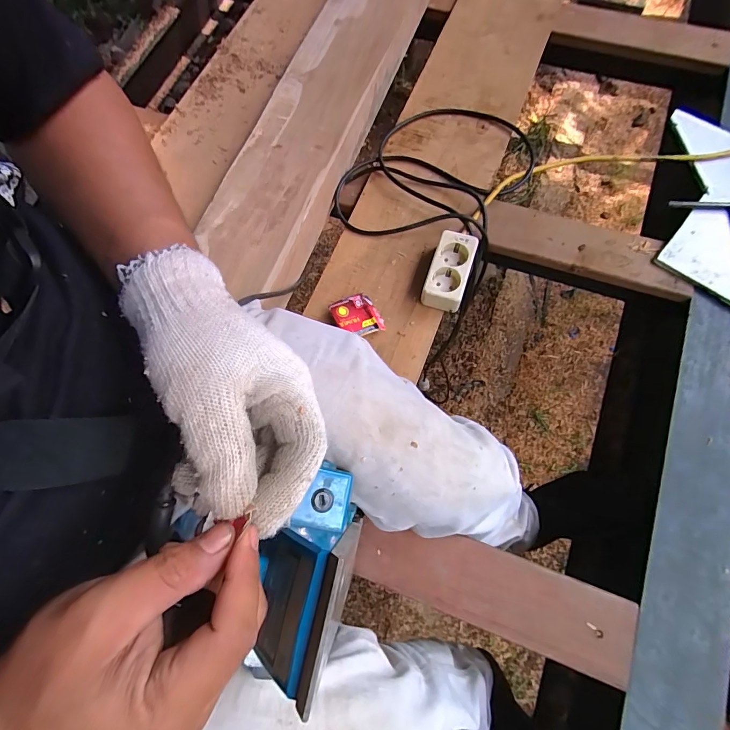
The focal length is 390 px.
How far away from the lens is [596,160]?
1912 mm

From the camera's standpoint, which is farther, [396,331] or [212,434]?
[396,331]

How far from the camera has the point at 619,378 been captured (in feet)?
2.43

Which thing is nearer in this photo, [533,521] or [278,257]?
[278,257]

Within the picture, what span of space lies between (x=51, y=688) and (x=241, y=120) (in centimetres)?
79.3

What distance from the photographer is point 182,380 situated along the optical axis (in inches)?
7.37

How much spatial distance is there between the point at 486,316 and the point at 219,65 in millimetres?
1231

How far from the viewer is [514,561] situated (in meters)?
0.47

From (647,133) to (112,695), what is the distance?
9.318ft

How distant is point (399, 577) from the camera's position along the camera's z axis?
472mm

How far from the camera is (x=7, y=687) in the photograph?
0.504 feet

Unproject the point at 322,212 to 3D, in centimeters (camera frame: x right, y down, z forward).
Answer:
(-6.6, -23.8, 61.1)

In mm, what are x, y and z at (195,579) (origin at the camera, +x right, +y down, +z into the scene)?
(-77, 97, 176)

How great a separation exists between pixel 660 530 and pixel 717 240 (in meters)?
0.45

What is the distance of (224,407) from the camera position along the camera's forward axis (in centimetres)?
18.9

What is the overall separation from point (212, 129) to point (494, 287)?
126.5cm

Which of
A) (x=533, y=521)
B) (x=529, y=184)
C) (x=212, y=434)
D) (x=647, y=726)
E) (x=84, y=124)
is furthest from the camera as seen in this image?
(x=529, y=184)

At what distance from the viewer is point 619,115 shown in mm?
2083

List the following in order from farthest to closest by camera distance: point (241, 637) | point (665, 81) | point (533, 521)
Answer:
point (665, 81) > point (533, 521) > point (241, 637)

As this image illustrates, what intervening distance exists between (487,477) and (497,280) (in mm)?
1443

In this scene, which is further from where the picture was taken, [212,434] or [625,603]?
[625,603]

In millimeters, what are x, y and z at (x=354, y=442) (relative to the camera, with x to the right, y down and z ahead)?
(-9, 66, 333)

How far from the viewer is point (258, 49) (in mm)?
767
